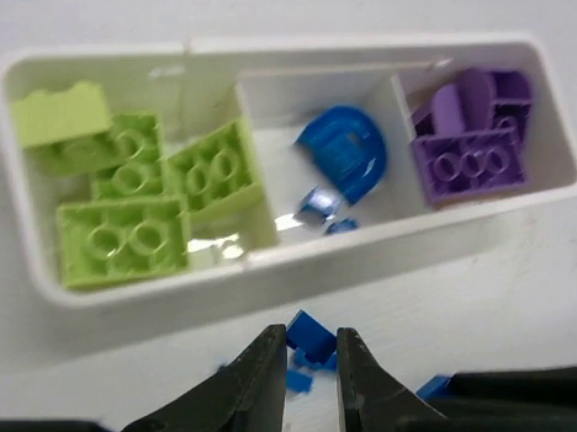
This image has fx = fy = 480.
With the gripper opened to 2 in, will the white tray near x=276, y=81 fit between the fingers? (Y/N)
N.
